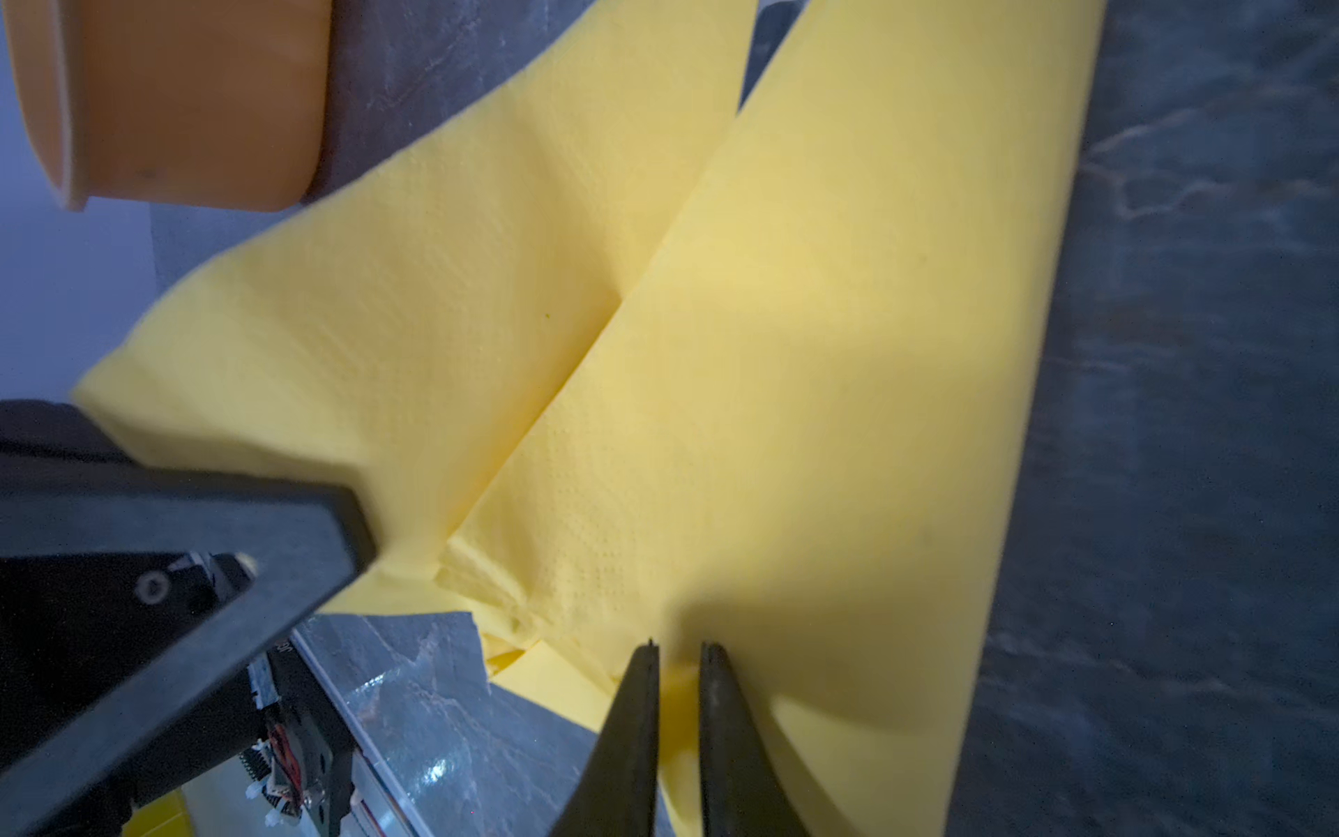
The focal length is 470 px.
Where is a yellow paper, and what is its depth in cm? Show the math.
Pixel: (755, 486)
Edge pixels: (186, 285), (1021, 442)
Size in pixels = √((1021 - 186)² + (442 - 285)²) = 850 px
Actual size ≈ 14.4 cm
Distance = focal length × actual size / size in pixels = 470 × 14.4 / 850 = 8.0 cm
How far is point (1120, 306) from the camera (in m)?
0.064
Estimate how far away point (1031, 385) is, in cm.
6.9
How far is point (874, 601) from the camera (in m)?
0.078
